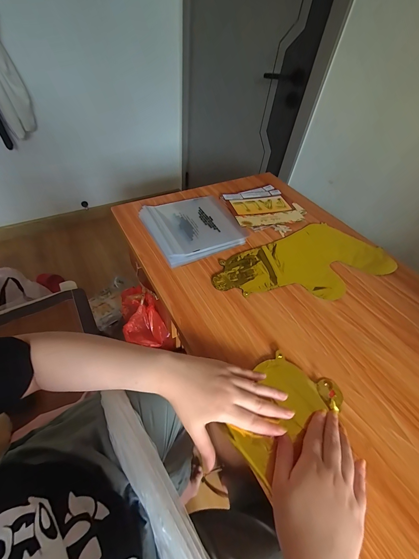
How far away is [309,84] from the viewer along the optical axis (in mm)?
776

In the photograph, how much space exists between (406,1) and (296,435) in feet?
3.317

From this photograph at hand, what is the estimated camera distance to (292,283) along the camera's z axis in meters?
0.507

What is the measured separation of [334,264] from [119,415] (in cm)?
56.8

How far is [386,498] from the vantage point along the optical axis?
285mm

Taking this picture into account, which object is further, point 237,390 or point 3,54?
point 3,54

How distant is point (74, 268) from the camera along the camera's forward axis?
180.3 cm

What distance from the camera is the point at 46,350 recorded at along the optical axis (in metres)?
0.338

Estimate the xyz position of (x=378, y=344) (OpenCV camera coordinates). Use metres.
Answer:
(0.302, 0.116, 0.424)

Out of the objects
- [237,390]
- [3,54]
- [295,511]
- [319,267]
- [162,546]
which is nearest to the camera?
[295,511]

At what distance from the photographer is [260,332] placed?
423mm

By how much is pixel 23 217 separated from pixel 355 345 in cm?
186.2

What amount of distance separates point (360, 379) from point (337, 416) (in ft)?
0.268

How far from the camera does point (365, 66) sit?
695mm

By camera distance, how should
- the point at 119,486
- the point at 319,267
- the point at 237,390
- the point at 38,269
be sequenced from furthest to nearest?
the point at 38,269
the point at 319,267
the point at 119,486
the point at 237,390

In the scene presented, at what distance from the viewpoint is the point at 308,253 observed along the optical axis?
0.572 m

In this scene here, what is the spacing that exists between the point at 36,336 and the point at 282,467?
0.377 meters

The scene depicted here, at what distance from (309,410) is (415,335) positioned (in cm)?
27.4

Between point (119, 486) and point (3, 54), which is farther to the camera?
point (3, 54)

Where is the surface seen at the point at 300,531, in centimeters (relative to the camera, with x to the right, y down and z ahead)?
(8.9, 24.5, 23.1)

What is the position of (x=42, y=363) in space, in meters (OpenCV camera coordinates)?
(-0.235, 0.119, 0.335)

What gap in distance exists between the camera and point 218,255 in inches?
21.02

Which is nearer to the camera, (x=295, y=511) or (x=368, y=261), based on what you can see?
(x=295, y=511)
